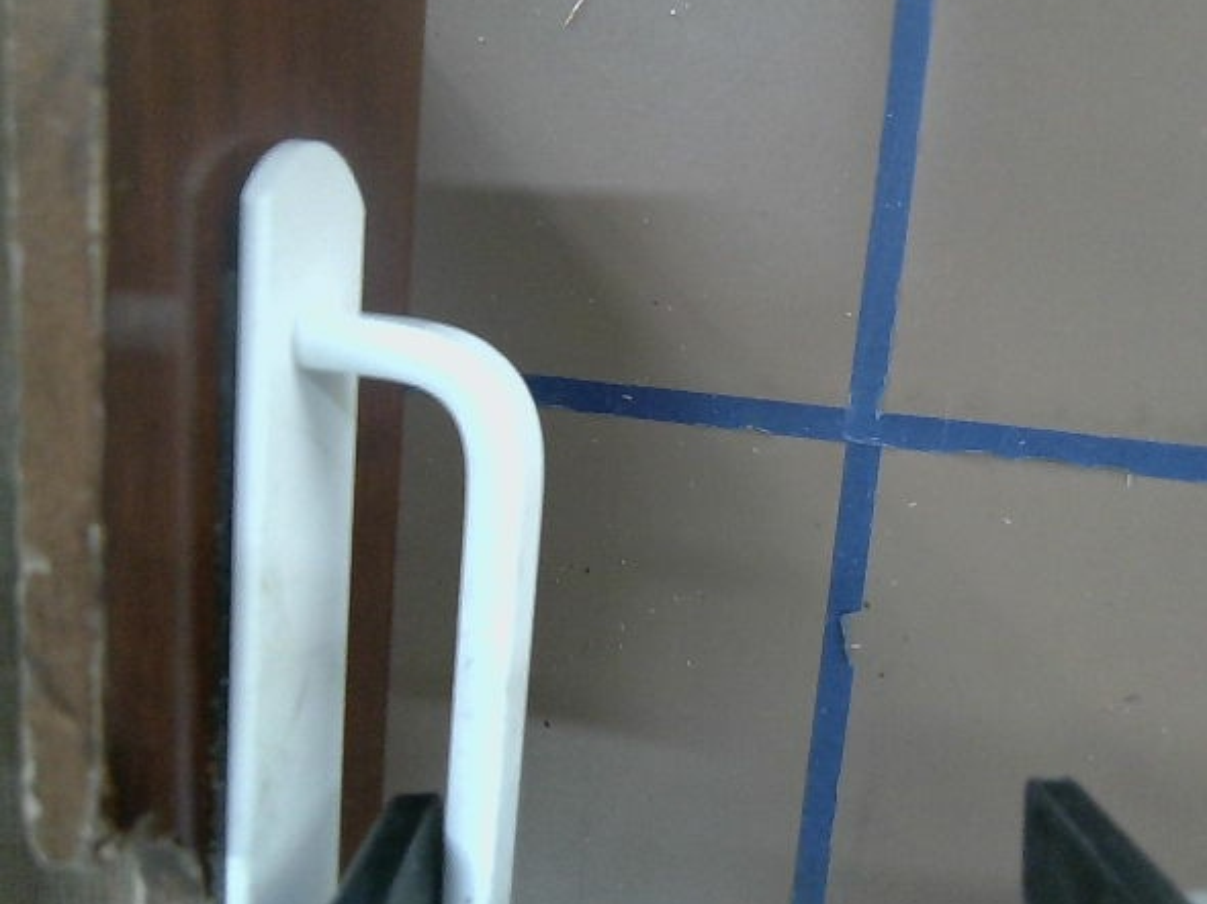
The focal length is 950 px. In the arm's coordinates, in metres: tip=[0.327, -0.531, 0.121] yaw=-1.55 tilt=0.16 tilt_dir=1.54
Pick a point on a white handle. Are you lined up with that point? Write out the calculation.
White handle: at (492, 622)
Where the gripper would land: (768, 615)
Offset right in the image ~ -0.028 m
Offset up in the image ~ 0.040 m
Image right, in the arm's axes = (cos(yaw), sin(yaw)) = (cos(-1.55), sin(-1.55)) = (0.021, -1.000)
Image up, in the arm's axes = (-sin(yaw), cos(yaw)) = (1.000, 0.021)
Move = offset right * image right + offset up * image up = -0.028 * (0.021, -1.000) + 0.040 * (1.000, 0.021) = (0.039, 0.029) m
Goal = tip + move = (0.327, -0.531) + (0.039, 0.029) = (0.366, -0.502) m
Distance to move = sqrt(0.039**2 + 0.029**2) = 0.049 m
Lined up (within 0.02 m)? 0.049 >= 0.02, so no
